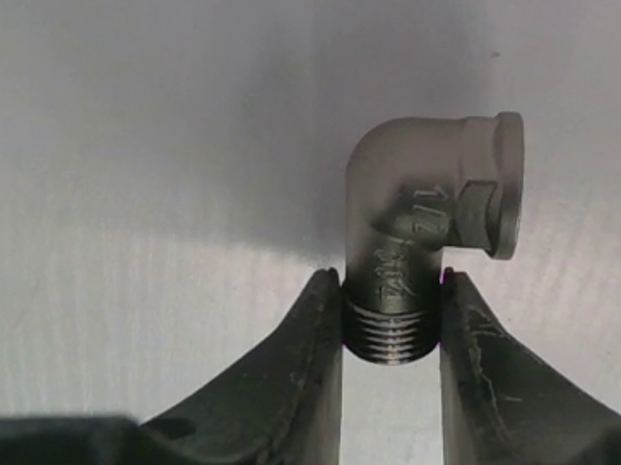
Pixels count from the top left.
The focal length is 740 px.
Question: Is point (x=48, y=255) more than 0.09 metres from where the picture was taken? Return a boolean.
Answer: true

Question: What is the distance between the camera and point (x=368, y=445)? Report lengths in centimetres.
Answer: 7 centimetres

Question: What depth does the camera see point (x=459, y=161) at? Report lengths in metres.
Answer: 0.12 metres

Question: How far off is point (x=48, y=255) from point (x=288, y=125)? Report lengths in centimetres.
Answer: 6 centimetres

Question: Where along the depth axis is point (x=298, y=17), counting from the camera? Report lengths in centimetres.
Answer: 13 centimetres

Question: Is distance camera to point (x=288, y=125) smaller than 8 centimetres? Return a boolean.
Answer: false

